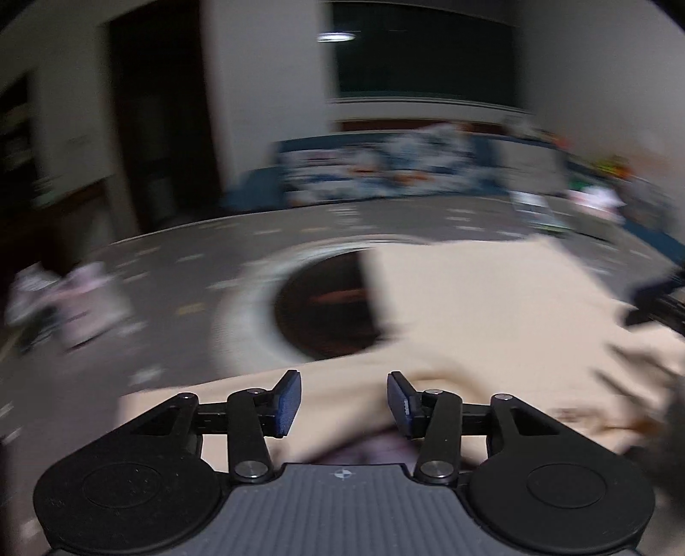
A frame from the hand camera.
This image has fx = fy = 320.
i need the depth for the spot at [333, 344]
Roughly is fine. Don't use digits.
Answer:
Two hundred seventy-seven millimetres.
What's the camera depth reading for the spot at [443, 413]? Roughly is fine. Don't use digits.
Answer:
Eighty-five millimetres.
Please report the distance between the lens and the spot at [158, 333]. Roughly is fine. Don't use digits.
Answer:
Two hundred ninety-seven millimetres.
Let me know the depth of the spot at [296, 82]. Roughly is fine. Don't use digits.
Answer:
One thousand seven hundred fifty-nine millimetres.
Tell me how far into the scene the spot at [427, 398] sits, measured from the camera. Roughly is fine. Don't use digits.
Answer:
Ninety-nine millimetres.
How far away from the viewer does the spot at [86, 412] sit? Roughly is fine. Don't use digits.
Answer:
Two hundred two millimetres.
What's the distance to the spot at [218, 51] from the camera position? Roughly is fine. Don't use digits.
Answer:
One thousand five hundred twenty-seven millimetres.
